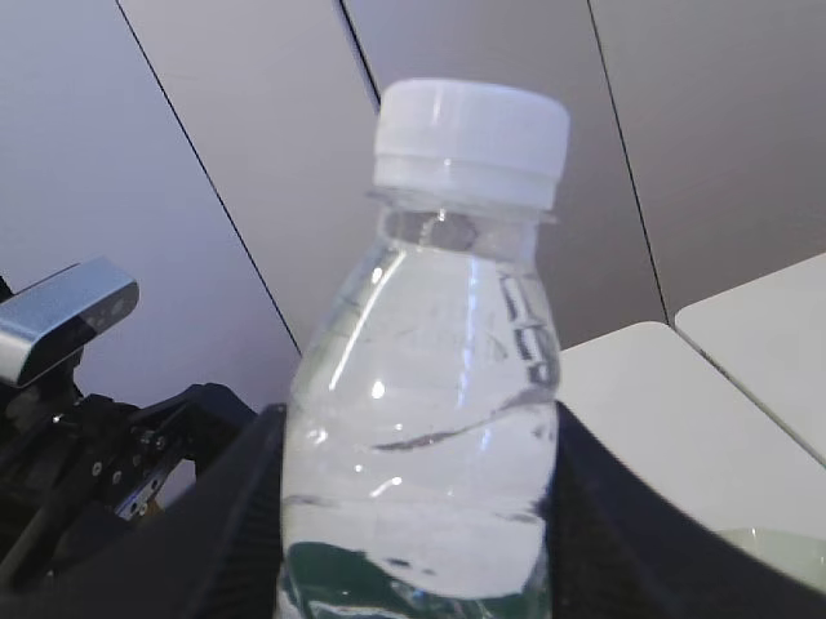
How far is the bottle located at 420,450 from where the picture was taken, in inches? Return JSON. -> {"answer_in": 3.7}
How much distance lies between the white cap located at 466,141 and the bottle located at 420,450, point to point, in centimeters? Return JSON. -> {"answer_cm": 4.7}
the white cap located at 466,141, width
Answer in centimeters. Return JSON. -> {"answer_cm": 1.8}
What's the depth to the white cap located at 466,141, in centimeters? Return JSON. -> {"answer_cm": 9.7}
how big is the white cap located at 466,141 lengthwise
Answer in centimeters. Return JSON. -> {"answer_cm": 3.1}
